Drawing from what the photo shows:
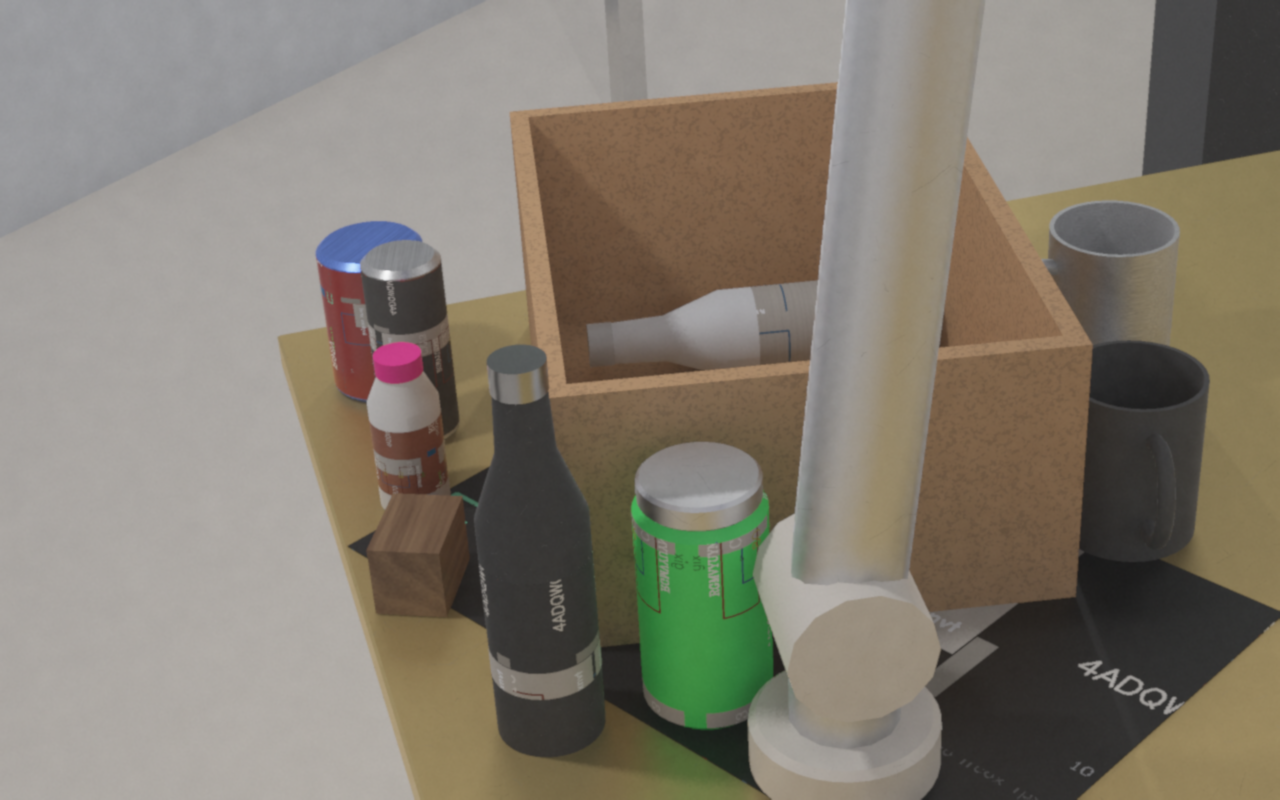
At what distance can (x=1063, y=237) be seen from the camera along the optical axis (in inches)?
55.34

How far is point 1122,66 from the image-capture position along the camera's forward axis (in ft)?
13.76

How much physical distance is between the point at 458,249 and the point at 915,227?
2.77 meters

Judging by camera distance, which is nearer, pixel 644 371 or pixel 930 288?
pixel 930 288

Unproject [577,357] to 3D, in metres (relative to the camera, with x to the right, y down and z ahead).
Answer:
(-0.045, -0.031, 1.480)

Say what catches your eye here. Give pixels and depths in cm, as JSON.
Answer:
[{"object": "mug", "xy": [1142, 450], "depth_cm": 119.5}]

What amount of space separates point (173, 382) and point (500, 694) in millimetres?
2284

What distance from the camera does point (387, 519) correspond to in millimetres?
1235

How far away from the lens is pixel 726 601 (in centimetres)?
107.5

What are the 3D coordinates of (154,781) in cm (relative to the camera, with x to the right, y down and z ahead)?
(-57.9, 45.5, 245.5)

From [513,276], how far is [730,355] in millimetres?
2150

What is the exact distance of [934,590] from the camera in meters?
1.20

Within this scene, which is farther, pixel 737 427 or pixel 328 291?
pixel 328 291

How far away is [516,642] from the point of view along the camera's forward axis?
107.6 cm

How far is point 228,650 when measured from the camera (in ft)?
8.76

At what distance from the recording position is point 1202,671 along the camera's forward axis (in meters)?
1.14

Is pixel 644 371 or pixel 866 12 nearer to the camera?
pixel 866 12

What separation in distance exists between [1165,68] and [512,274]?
1151 millimetres
